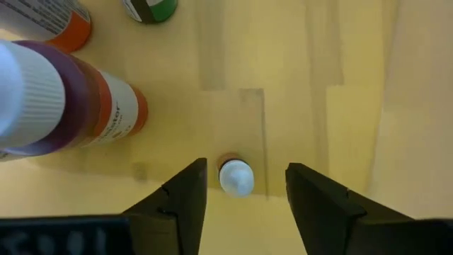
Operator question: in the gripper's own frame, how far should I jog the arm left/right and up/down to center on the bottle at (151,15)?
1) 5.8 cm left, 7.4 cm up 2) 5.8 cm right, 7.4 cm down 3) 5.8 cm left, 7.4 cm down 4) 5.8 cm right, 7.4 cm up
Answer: 1) 5.8 cm left, 7.4 cm up
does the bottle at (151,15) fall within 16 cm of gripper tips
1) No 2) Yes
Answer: 2) Yes
